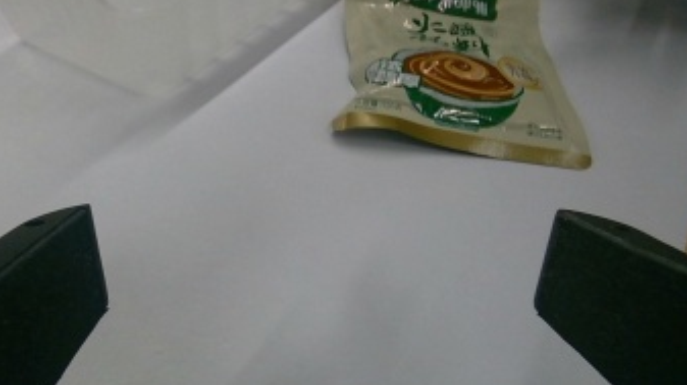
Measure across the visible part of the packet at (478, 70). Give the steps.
True size ≈ 11.9 cm
Endpoints: (352, 57), (556, 78)
Apparent size = √((556 - 352)² + (78 - 57)²) = 205 px
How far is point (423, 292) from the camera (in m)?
0.168
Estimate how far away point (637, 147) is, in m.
0.221
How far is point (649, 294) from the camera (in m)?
0.066
